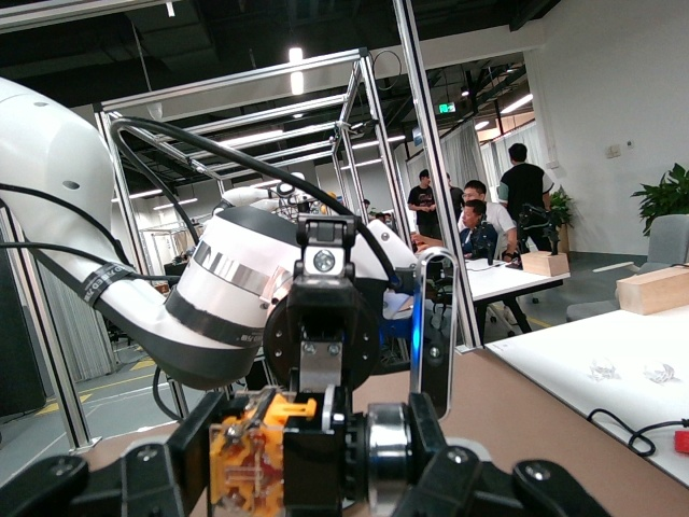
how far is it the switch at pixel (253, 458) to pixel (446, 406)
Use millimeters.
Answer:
It's about 178 millimeters.
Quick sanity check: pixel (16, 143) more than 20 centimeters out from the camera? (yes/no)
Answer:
Yes.
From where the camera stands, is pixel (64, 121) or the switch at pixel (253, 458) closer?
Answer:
the switch at pixel (253, 458)
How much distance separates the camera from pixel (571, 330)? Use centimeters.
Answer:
It's about 123.9 centimeters away.
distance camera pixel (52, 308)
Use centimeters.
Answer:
The depth is 108.3 centimeters.
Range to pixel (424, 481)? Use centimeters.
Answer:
Approximately 9.8 centimeters.
